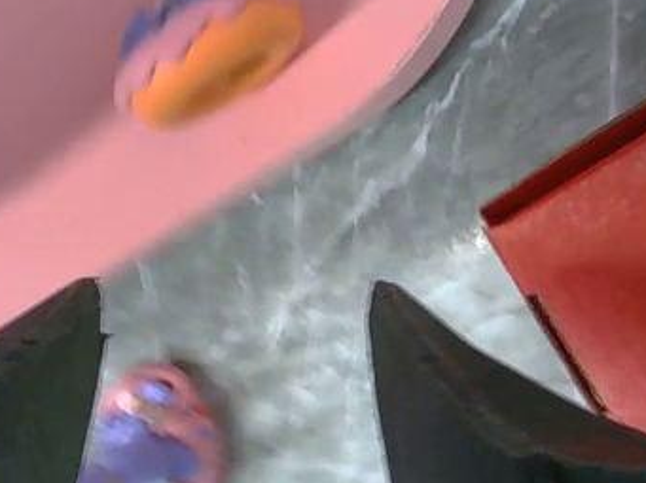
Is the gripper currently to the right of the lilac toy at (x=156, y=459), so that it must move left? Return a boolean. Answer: True
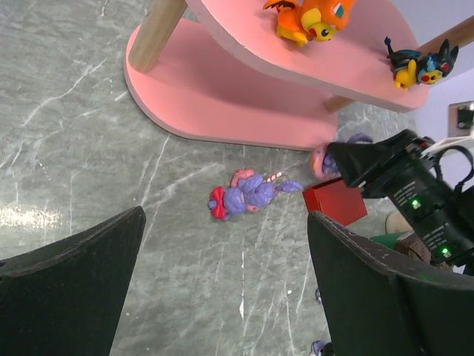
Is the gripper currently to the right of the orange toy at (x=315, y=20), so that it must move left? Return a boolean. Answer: False
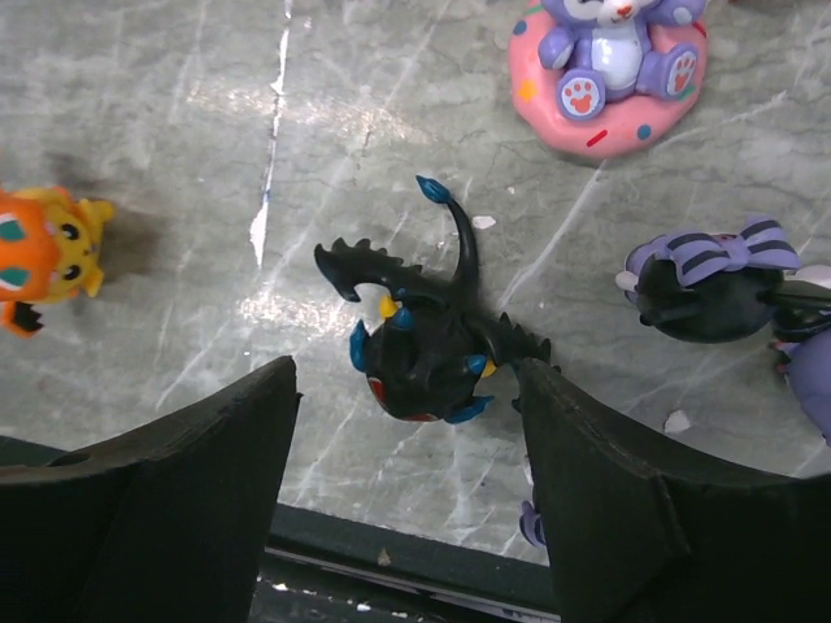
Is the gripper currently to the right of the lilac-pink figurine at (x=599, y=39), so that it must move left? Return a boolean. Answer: False
